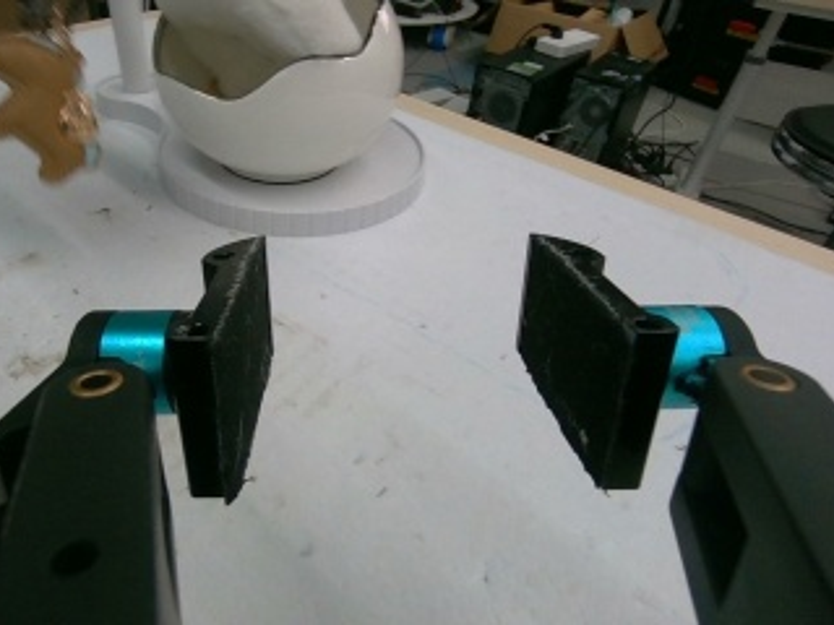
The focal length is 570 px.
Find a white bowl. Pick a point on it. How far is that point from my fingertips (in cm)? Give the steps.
Where the fingertips would meet: at (396, 345), depth ~ 11.2 cm
White bowl: at (285, 134), depth ~ 27.7 cm
Ahead = object depth - fingertip depth = 27.7 - 11.2 = 16.5 cm
Right of the fingertips ~ -4.1 cm
Down from the fingertips ~ -9.3 cm
Distance = sqrt(ahead**2 + right**2 + down**2) = sqrt(16.5**2 + (-4.1)**2 + (-9.3)**2) = 19.4 cm
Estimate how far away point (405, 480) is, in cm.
19.8
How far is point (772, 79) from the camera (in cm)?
151.2
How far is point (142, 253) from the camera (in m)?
0.29
